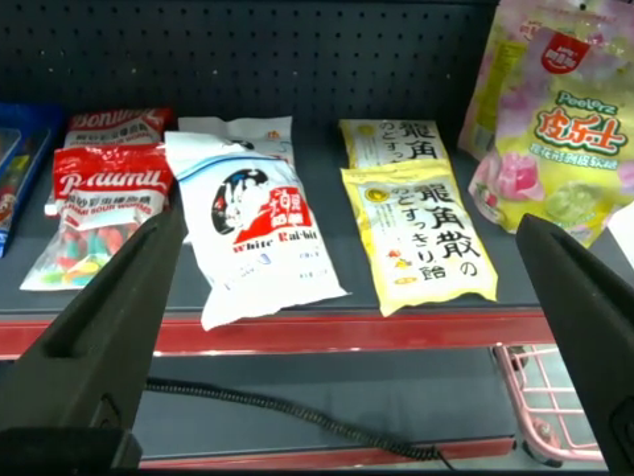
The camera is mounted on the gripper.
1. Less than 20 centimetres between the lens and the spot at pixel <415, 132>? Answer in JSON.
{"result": false}
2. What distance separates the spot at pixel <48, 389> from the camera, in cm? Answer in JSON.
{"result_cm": 7.1}
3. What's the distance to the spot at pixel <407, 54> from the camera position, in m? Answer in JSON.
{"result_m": 0.521}
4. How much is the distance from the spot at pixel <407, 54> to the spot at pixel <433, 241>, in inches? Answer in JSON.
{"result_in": 9.2}
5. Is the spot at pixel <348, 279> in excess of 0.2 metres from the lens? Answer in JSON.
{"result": true}
